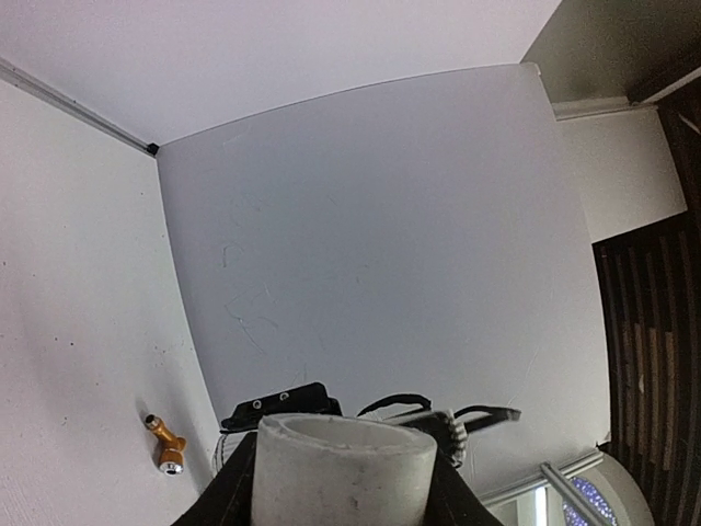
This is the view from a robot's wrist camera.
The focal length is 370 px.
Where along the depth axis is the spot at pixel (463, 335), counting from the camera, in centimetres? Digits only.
78.3
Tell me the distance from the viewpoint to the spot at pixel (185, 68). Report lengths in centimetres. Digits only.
54.8
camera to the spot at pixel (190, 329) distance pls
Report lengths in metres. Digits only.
0.768
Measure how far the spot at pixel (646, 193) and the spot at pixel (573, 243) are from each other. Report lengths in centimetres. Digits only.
96.5
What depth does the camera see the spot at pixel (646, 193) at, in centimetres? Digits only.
125.5
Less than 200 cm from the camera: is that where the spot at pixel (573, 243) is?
yes
